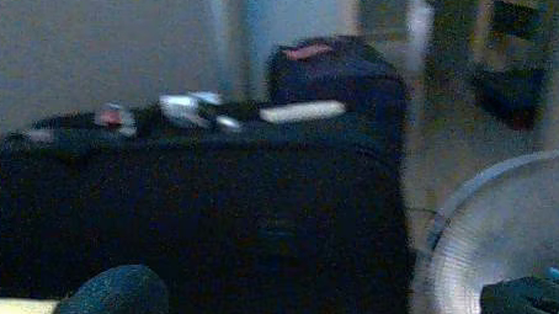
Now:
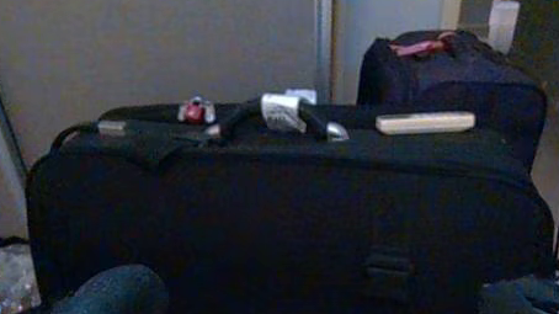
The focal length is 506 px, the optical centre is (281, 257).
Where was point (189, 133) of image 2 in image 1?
[106, 134]
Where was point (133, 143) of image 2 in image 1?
[57, 144]
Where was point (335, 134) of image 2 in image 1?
[228, 126]
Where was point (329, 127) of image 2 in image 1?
[220, 120]
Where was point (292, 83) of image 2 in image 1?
[201, 88]
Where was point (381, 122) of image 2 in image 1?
[264, 113]
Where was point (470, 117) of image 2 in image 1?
[337, 105]
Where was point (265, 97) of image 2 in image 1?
[163, 99]
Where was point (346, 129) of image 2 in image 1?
[239, 121]
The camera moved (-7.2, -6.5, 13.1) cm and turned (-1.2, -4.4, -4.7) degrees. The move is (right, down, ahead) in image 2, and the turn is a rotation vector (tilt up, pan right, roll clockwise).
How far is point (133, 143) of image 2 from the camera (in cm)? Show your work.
Match in image 1: (57, 144)
Lens distortion: small
Corrected for the turn = (57, 144) rotated by (1.2, 4.4, 4.7) degrees = (111, 120)
Disparity in y = 120 - 143 = -23 px
Pixels from centre = 120 - 257 = -137 px
Depth = (focal length * move down - pixels from centre * move ahead) / disparity = (506 * (-6.5) - (-137) * 13.1) / (-23) = (-3289 - (-1794.7)) / (-23) = -1494.3 / (-23) = 65.0 cm
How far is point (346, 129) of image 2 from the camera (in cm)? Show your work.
Match in image 1: (239, 121)
Lens distortion: small
Corrected for the turn = (239, 121) rotated by (1.2, 4.4, 4.7) degrees = (290, 109)
Disparity in x = 290 - 346 = -56 px
Pixels from centre = 290 - 281 = 9 px
Depth = (focal length * move right - pixels from centre * move ahead) / disparity = (506 * (-7.2) - 9 * 13.1) / (-56) = (-3643.2 - 117.9) / (-56) = -3761.1 / (-56) = 67.2 cm
